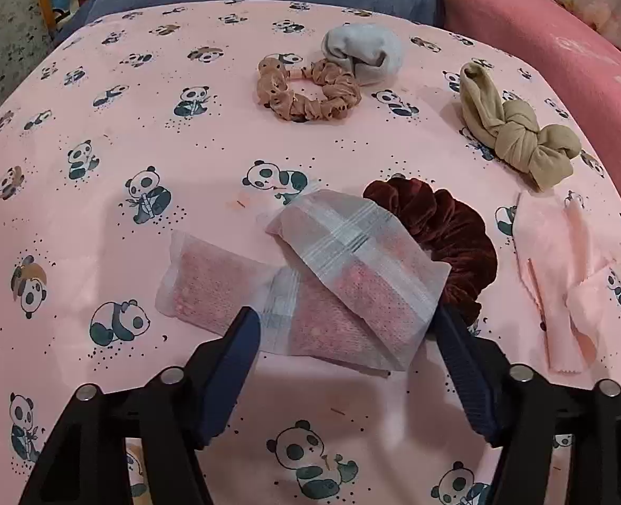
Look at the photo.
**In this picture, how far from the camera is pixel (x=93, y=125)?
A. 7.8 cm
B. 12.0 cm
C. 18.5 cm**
C.

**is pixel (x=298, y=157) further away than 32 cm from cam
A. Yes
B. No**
B.

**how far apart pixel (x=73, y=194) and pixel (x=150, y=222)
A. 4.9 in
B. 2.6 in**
B.

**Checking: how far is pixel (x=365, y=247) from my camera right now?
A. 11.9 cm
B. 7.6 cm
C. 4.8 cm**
A.

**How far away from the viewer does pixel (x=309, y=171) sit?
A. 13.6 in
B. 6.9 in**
B.

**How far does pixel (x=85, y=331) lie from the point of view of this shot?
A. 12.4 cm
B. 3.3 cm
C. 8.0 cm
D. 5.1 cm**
A.

